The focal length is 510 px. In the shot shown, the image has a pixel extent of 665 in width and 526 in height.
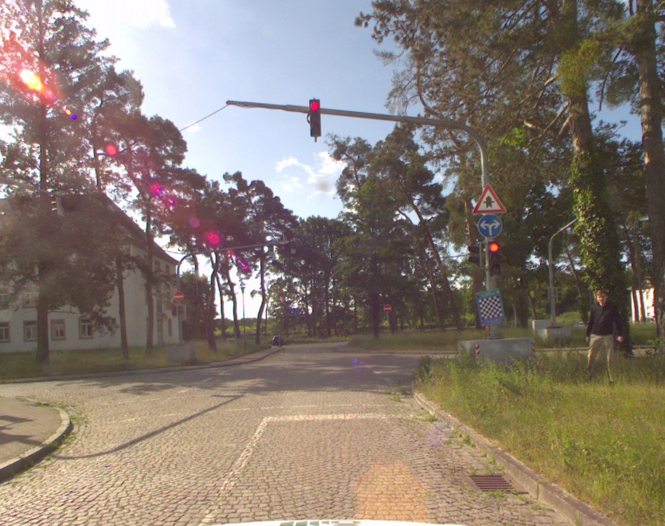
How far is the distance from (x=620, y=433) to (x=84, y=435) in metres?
8.33

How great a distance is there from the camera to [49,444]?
24.3 feet

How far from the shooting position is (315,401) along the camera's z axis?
11.0m

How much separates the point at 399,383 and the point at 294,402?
430 cm

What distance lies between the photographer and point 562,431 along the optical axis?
5.83m

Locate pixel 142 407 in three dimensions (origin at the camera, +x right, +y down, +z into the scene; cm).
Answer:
(-457, 340, 1157)

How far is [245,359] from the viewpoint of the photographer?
108 feet

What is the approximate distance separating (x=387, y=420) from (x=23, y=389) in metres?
16.0

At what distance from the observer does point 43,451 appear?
7.15 metres

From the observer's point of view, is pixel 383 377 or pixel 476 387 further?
pixel 383 377

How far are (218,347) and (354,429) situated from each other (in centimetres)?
3159

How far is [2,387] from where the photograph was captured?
18718 millimetres

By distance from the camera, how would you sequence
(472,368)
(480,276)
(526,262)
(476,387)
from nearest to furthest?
(476,387) < (472,368) < (480,276) < (526,262)

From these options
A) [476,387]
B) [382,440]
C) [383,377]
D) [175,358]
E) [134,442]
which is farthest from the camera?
[175,358]

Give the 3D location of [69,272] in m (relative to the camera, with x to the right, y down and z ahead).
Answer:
(-14.44, 0.52, 27.24)

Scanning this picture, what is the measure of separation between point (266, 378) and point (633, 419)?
13151 mm

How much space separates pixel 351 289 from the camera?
41.7m

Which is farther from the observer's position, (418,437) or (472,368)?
(472,368)

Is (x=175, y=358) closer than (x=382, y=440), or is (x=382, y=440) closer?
(x=382, y=440)

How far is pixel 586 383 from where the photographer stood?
27.7 feet

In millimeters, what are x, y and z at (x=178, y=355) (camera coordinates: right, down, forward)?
(-8961, 5254, 28519)

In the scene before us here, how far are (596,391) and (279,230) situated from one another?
2066 inches

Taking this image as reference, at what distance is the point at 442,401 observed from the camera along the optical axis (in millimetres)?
9288
